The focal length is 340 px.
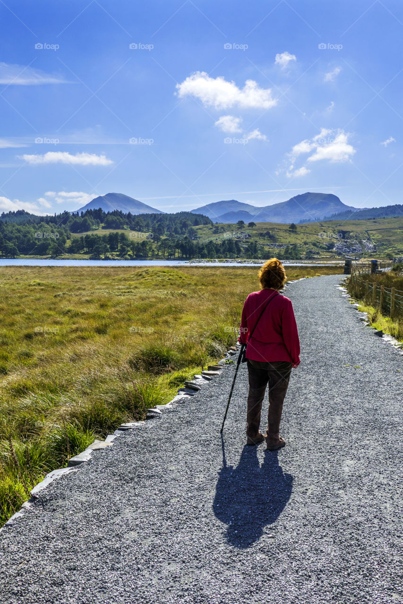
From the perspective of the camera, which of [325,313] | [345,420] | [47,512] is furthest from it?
[325,313]

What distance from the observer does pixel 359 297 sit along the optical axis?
2050 centimetres

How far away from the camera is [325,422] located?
517cm

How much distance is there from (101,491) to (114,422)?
1.85 meters

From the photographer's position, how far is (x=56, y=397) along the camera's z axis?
6.50 meters

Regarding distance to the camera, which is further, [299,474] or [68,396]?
[68,396]

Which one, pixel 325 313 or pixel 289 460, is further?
pixel 325 313

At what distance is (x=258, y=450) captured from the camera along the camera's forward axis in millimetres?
4387

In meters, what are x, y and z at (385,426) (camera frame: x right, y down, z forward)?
(2.67, 1.81, 4.98)

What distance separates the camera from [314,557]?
2.65 metres

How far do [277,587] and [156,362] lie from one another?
6.65 metres

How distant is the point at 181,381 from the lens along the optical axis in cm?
767

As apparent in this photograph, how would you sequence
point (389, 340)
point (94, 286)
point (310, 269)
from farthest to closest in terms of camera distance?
point (310, 269) → point (94, 286) → point (389, 340)

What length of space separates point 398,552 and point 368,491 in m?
0.82

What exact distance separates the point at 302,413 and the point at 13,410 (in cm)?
515

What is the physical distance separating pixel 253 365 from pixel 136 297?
19221mm

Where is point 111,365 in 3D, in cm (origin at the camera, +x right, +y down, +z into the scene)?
(-209, 149, 799)

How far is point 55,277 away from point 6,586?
45589 millimetres

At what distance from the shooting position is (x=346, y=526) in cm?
298

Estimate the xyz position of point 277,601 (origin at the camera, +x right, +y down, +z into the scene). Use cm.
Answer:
(51, 201, 229)

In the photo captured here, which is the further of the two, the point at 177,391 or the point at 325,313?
the point at 325,313

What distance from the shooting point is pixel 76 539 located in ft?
9.48

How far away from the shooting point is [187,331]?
1171cm
